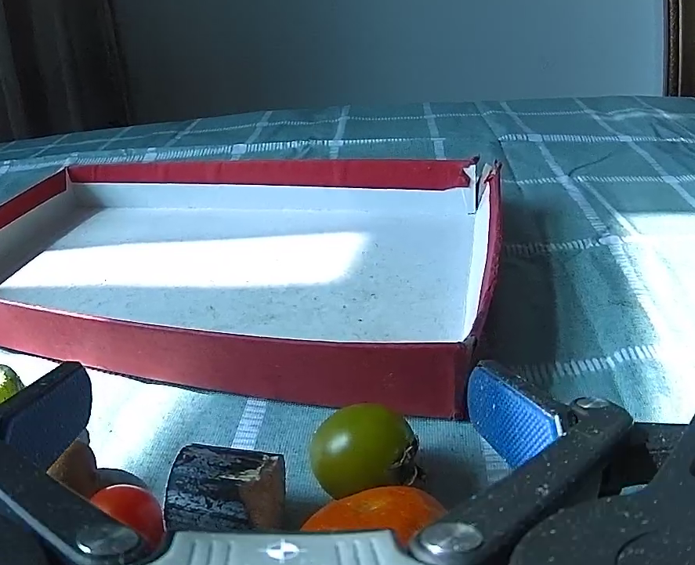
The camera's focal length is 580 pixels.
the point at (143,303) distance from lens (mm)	297
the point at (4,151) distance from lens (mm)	639
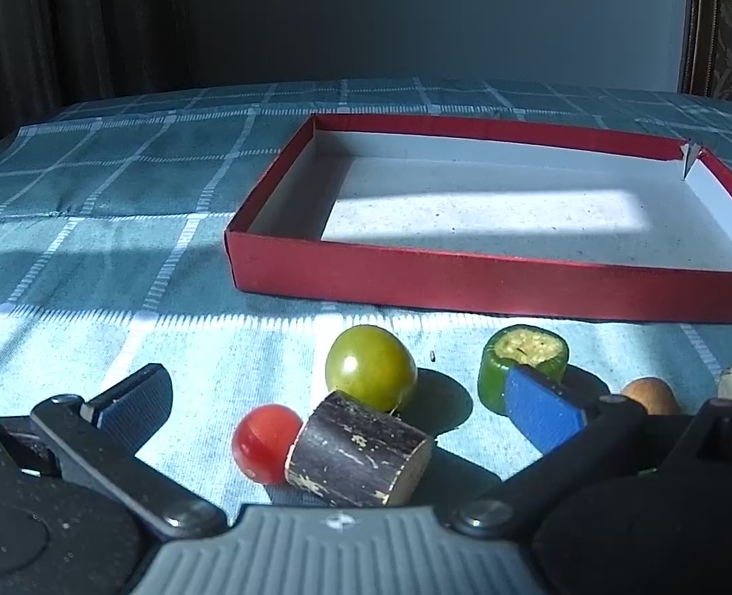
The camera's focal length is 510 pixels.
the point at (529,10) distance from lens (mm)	953
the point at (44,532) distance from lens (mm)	52
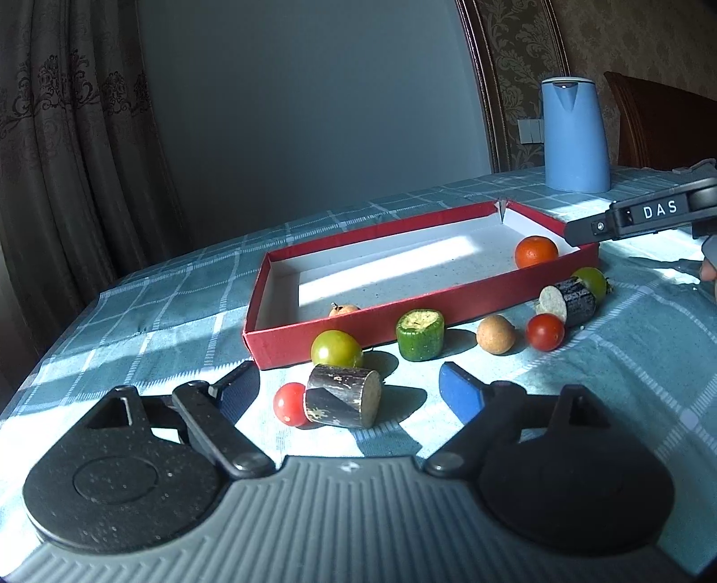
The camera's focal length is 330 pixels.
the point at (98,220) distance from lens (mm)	789
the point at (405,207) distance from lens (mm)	598
